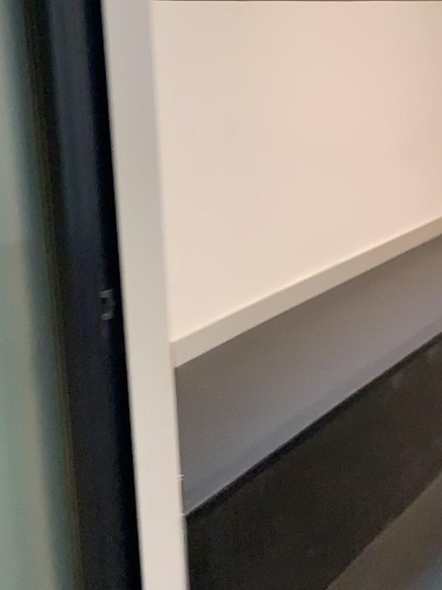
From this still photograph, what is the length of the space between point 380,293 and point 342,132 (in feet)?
2.10

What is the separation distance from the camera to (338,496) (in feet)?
8.22

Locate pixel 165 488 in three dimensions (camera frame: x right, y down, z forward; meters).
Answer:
(-0.12, 0.39, 1.86)

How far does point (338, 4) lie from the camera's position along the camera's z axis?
330 cm

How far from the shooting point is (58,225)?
4.31 ft

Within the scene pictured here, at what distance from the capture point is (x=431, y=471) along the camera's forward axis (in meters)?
3.04

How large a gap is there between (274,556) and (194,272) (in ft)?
2.95

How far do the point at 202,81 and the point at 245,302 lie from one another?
0.76 m

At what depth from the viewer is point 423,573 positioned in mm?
2483

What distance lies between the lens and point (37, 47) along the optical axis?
124 cm

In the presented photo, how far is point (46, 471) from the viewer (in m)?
1.48

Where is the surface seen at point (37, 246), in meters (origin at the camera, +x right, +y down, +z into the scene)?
(-0.27, -0.07, 1.32)

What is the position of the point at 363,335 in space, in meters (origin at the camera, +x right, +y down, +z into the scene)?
(0.46, 0.13, 2.93)

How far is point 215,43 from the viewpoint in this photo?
8.84ft

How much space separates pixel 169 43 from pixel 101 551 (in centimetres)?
149

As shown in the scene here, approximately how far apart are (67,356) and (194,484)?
686 millimetres

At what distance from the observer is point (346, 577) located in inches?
97.5
